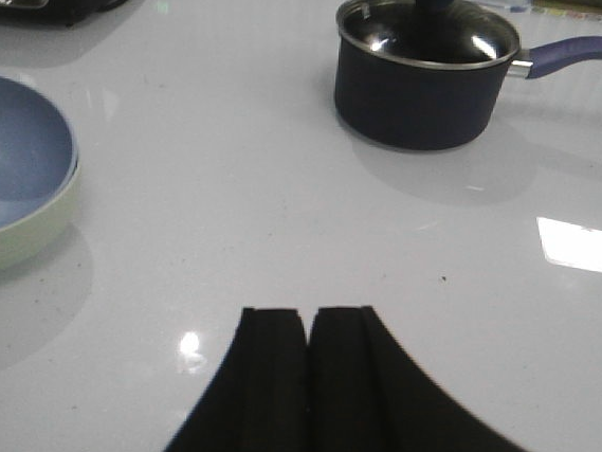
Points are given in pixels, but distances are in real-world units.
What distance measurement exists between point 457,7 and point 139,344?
0.426 meters

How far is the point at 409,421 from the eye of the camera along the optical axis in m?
0.078

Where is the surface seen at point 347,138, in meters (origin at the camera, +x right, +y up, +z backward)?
(0.046, 0.087, -0.510)

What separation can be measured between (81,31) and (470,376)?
594 millimetres

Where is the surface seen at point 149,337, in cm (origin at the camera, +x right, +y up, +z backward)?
(-9.4, -6.9, -32.6)

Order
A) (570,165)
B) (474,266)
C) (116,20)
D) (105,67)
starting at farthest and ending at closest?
(116,20), (105,67), (570,165), (474,266)

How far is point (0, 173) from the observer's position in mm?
382

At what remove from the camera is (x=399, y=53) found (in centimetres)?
45.0

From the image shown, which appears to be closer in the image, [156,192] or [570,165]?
[156,192]

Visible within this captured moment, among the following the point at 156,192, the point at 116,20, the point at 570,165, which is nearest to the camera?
the point at 156,192

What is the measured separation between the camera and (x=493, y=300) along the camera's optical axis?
36.8cm

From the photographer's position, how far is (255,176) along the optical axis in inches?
17.86

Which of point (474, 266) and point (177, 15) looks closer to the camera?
point (474, 266)

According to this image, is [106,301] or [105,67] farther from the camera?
[105,67]

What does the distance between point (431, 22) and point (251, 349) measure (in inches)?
18.05

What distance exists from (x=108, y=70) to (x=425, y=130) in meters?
0.354

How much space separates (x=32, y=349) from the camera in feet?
1.030

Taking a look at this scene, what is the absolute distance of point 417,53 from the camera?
44.9cm

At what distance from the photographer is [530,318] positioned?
0.359m

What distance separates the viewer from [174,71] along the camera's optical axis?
0.585 m

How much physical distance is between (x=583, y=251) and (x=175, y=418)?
1.067 ft

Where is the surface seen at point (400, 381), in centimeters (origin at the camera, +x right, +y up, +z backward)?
(1.6, -2.6, -8.8)

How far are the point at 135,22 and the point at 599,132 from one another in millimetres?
567
